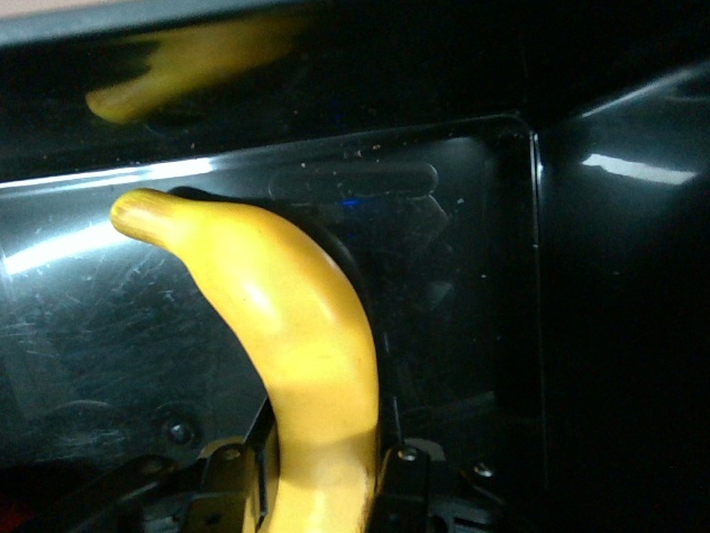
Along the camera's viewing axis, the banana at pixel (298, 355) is 5 inches out.
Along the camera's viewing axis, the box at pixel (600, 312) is 5 inches out.
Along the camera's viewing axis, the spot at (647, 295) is 5 inches out.
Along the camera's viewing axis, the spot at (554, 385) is 6 inches out.
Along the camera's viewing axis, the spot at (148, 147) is 5 inches out.
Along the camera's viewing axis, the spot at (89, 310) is 7 inches out.
